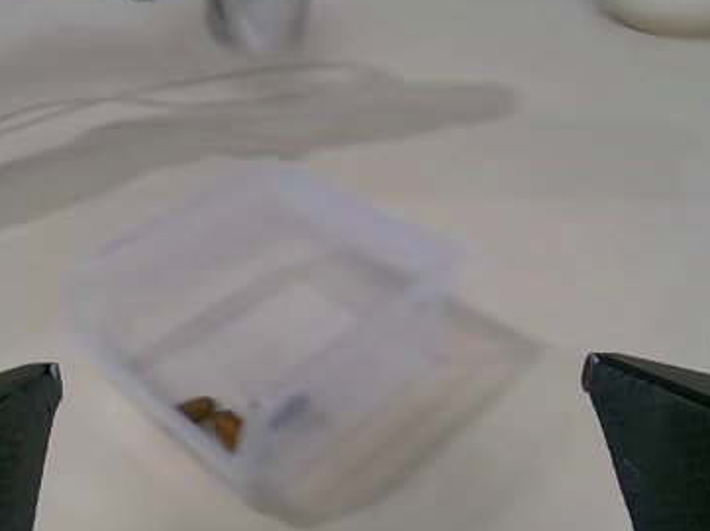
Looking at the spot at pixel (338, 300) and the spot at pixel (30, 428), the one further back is the spot at pixel (338, 300).
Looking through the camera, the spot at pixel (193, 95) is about 45.5 cm away.
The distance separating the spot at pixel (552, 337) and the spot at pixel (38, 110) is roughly 32.4 cm.
